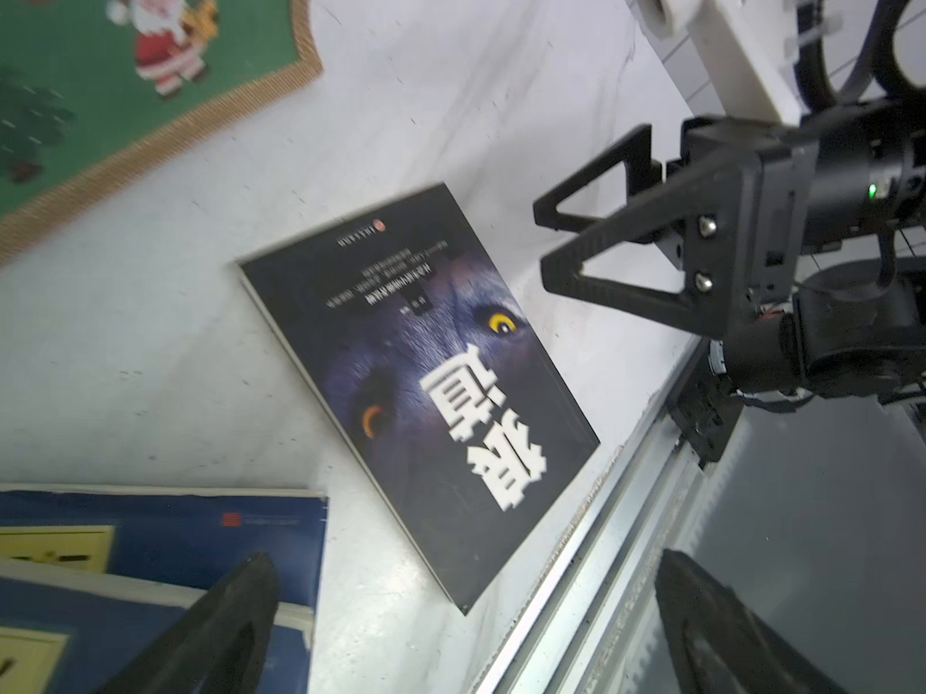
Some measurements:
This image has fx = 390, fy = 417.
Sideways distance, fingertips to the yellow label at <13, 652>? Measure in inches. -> Close to 5.6 in left.
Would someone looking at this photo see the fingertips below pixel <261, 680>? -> No.
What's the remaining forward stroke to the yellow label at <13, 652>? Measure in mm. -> Around 8 mm forward.
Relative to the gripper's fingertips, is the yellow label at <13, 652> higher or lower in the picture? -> The yellow label at <13, 652> is lower in the picture.
